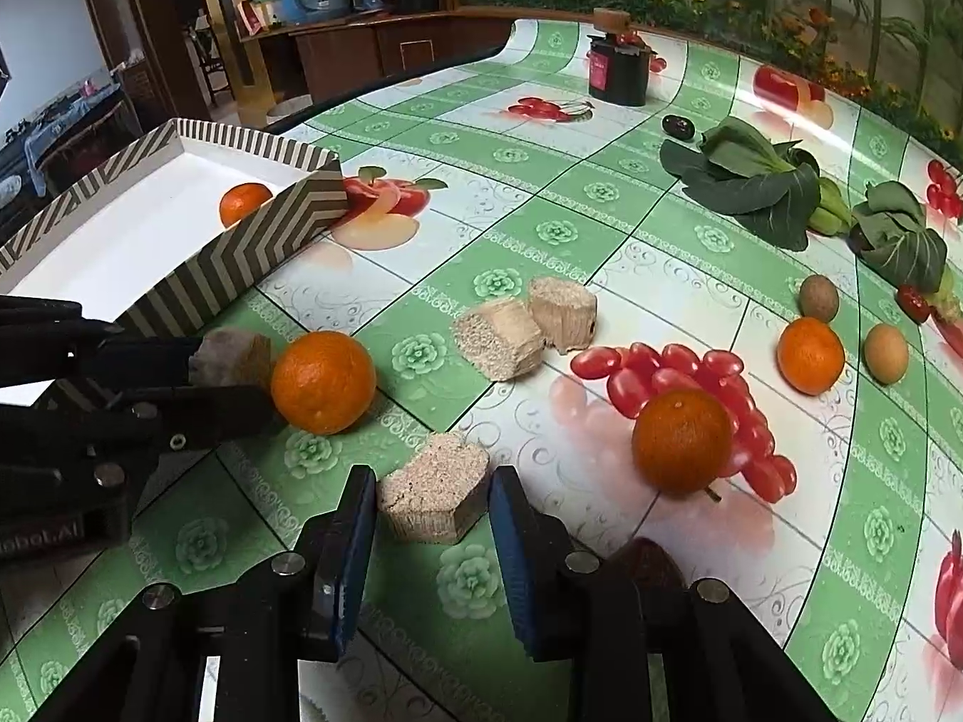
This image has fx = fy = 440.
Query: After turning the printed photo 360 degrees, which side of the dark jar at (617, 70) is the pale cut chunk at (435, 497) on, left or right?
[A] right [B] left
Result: [B]
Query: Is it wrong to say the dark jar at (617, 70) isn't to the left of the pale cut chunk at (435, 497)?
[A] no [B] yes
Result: [A]
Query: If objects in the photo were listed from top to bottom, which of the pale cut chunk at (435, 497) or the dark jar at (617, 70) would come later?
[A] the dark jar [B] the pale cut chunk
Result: [B]
